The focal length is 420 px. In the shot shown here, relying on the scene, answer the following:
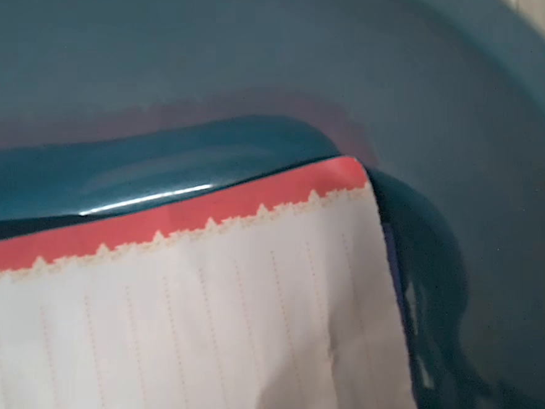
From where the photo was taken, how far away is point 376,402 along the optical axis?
90 millimetres

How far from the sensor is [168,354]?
0.097 meters

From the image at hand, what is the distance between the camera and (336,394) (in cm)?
9.1

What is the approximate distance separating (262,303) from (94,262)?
3.8 centimetres

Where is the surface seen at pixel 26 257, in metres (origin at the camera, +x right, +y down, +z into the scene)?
(-0.053, 0.011, 0.100)

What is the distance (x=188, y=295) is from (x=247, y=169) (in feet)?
0.099

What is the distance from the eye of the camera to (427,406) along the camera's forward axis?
9.0cm

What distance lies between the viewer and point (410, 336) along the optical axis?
0.301 ft

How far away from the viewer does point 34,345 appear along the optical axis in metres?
0.099

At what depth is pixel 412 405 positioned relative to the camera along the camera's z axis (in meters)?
0.090

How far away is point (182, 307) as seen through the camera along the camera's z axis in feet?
0.319

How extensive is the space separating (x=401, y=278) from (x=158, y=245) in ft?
0.185

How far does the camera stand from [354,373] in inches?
3.59

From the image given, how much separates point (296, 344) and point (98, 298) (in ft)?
0.148

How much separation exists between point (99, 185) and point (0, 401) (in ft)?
0.158

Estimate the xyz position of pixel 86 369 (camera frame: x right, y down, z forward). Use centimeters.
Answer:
(-4.0, 3.4, 9.8)

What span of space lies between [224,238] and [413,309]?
0.046 metres

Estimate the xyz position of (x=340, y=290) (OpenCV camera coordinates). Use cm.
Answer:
(1.6, 1.8, 9.4)
